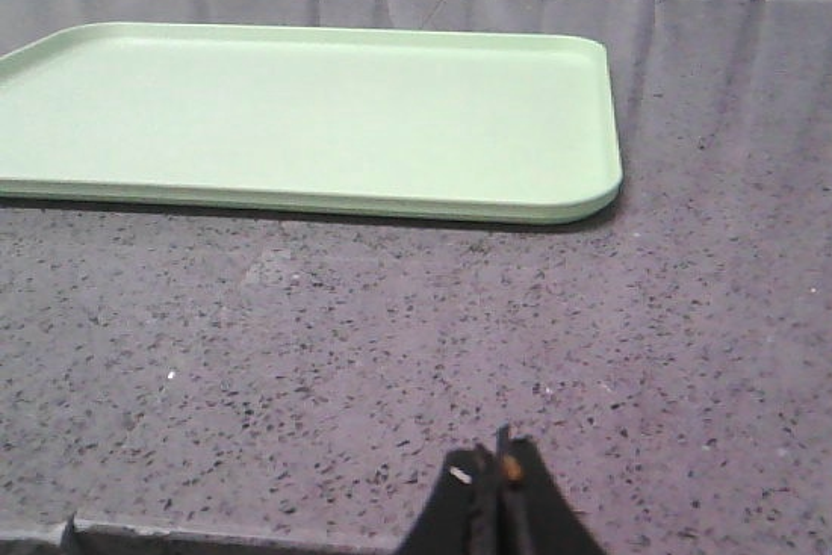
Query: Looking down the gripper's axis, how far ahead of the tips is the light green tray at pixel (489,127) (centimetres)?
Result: About 30.8 cm, forward only.
